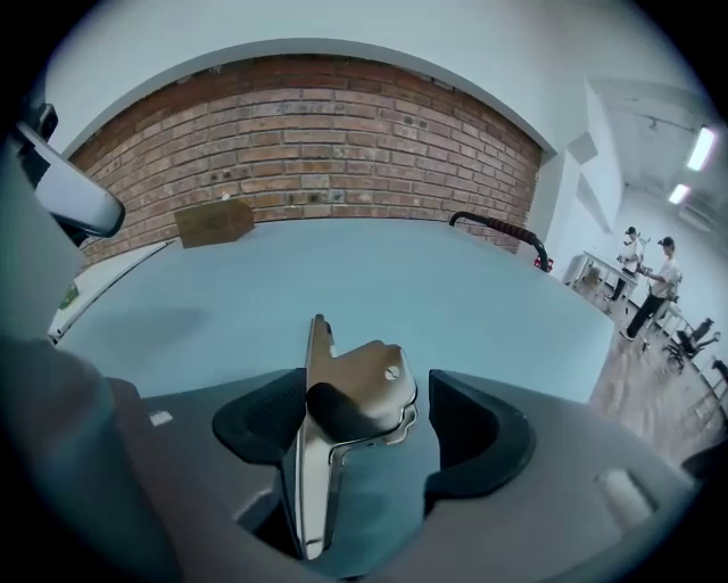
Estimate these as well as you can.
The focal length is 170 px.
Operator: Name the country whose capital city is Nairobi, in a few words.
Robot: Kenya
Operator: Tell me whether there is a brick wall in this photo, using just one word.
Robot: Yes
Operator: Need the closer of the surface at (x=334, y=154) and the surface at (x=226, y=379) to the camera.
Robot: surface at (x=226, y=379)
Operator: Compared with the surface at (x=295, y=289), is the surface at (x=234, y=187) farther from the camera?
Robot: yes
Operator: What's the distance between the black curved bar at (x=497, y=226) and the surface at (x=234, y=187), in m?
Robot: 0.945
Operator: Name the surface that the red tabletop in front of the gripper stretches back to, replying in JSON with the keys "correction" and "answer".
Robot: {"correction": "The tabletop is pale blue, not red.", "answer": "a brick wall"}
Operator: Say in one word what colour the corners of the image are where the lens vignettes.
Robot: Black
Operator: Tell me how far into the scene the black curved bar at (x=497, y=226) sits, measured from the camera. Answer in m.
Robot: 0.474
